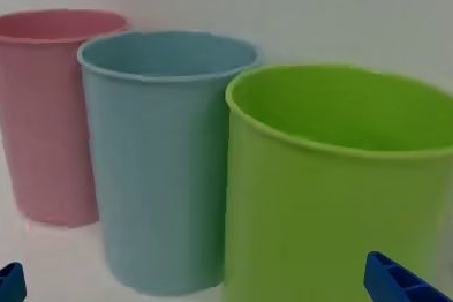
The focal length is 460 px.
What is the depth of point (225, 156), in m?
0.384
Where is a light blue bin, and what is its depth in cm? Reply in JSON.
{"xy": [159, 122], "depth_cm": 35.1}
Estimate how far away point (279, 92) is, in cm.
37.1
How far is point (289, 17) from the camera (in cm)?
42.3
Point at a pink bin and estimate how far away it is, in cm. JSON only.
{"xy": [35, 72], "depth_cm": 43.9}
